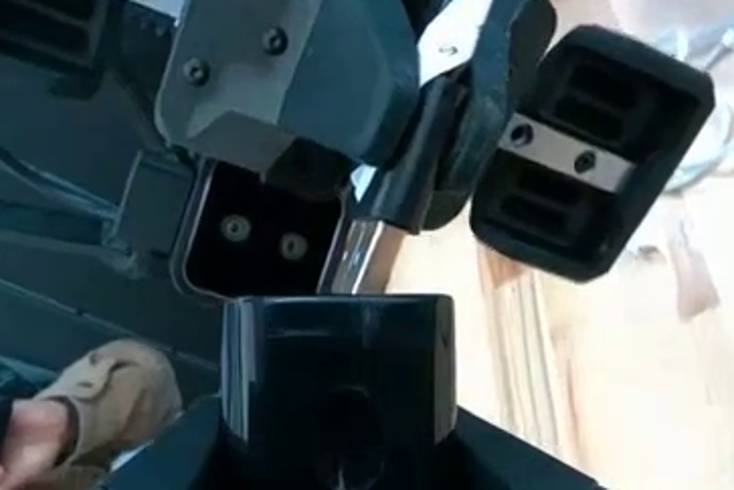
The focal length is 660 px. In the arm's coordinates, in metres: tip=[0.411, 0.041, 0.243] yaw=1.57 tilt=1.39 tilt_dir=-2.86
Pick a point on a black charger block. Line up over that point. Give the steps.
Black charger block: pixel (332, 436)
Spot straight below the gripper: right of the picture
Gap right in the picture: about 0.012 m, after correcting for the viewing angle (in raw pixels, the point is left of the landing spot)
Gap up in the picture: about -0.015 m
Picture right, in the arm's axes = (cos(yaw), sin(yaw)) = (cos(1.57), sin(1.57)) = (0.001, 1.000)
Picture up, in the arm's axes = (-sin(yaw), cos(yaw)) = (-1.000, 0.001)
Move = gap right * picture right + gap up * picture up = 0.012 * (0.001, 1.000) + (-0.015) * (-1.000, 0.001) = (0.015, 0.012) m
Goal = tip + move = (0.411, 0.041) + (0.015, 0.012) = (0.426, 0.053) m
Distance to move = sqrt(0.015^2 + 0.012^2) = 0.019 m
Lined up before moving (within 0.02 m)? 0.019 < 0.02, so yes
